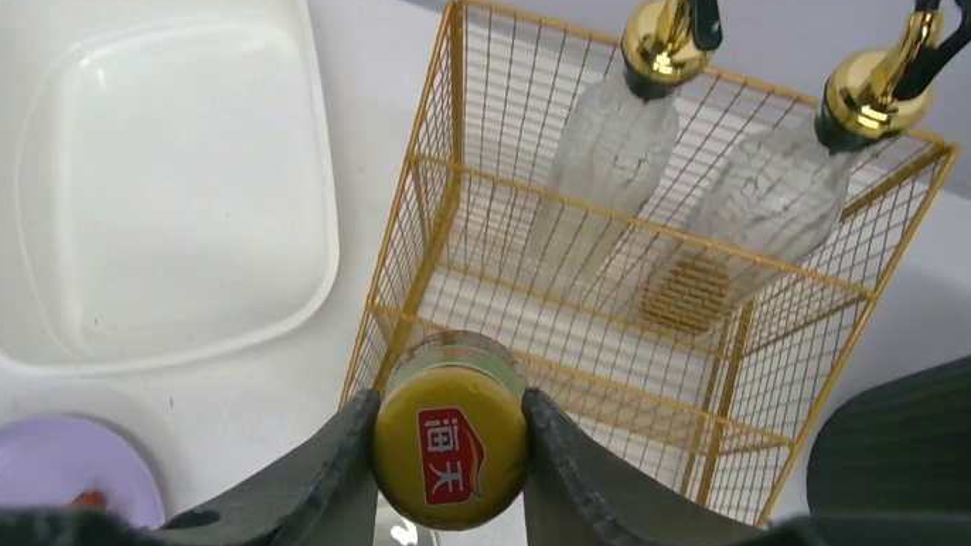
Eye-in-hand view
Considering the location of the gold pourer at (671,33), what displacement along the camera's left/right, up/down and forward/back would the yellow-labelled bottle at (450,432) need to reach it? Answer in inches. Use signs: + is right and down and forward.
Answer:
(3.2, -5.1, 4.3)
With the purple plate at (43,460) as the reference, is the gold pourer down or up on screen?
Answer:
up
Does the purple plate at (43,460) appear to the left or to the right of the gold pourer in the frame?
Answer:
left
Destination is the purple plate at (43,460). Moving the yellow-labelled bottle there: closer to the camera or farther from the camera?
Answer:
farther
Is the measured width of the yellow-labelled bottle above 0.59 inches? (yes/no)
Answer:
yes
